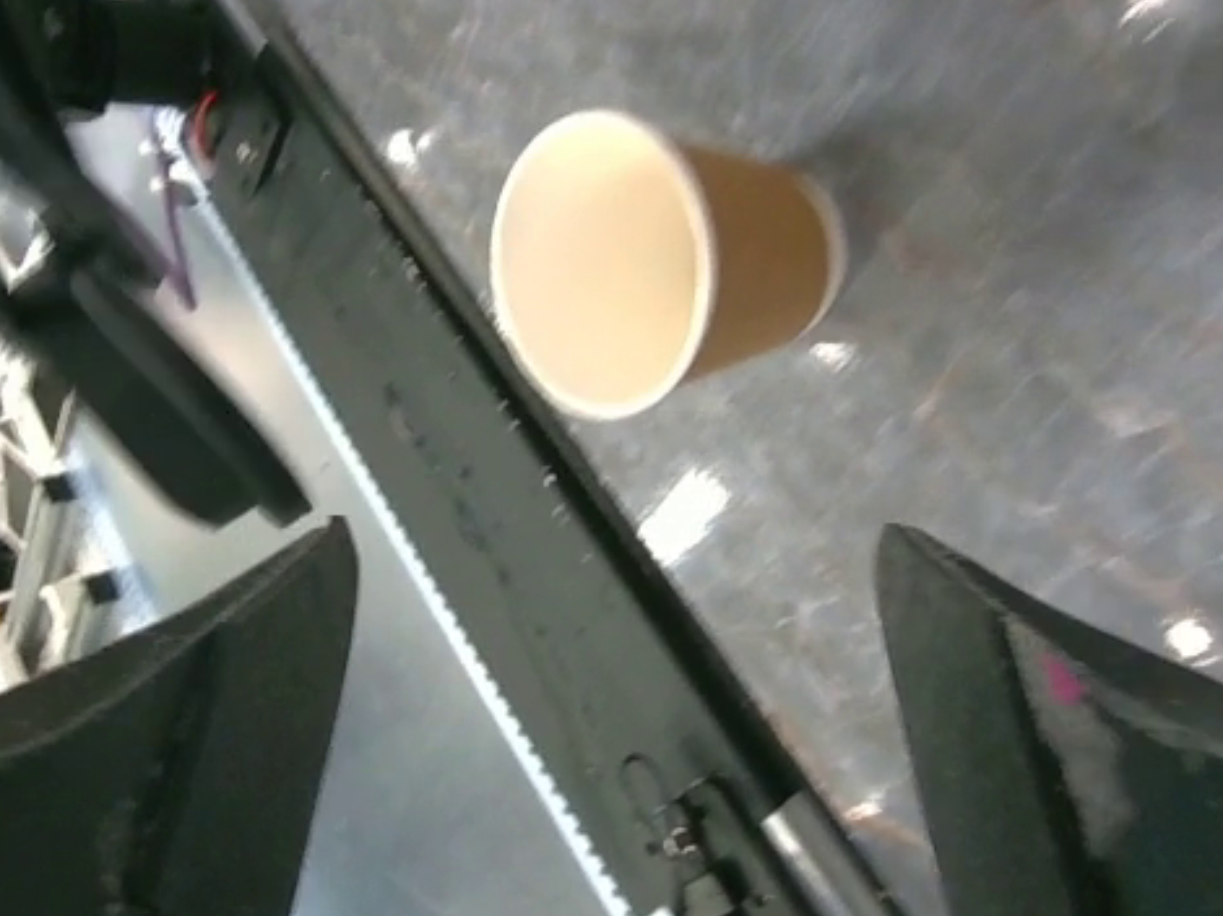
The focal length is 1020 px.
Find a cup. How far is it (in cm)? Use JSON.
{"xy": [659, 258], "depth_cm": 37.1}
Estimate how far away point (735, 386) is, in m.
0.39
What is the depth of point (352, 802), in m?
0.64
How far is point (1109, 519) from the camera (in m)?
0.30
